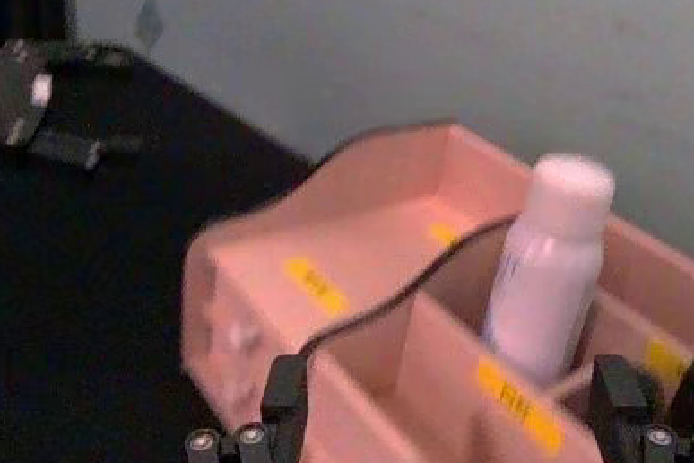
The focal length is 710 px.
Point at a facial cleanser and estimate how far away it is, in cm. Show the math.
Position in the image: (549, 268)
Opposite edges: (520, 371), (580, 155)
Size in pixels = √((580 − 520)² + (371 − 155)²) = 224 px
Actual size ≈ 10.0 cm
Distance from the camera = focal length × actual size ÷ size in pixels = 710 × 10.0 ÷ 224 = 31.7 cm
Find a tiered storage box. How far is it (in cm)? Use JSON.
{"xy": [384, 350], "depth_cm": 35.1}
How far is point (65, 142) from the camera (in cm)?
40.3
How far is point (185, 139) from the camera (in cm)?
70.8
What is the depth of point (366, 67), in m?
0.633
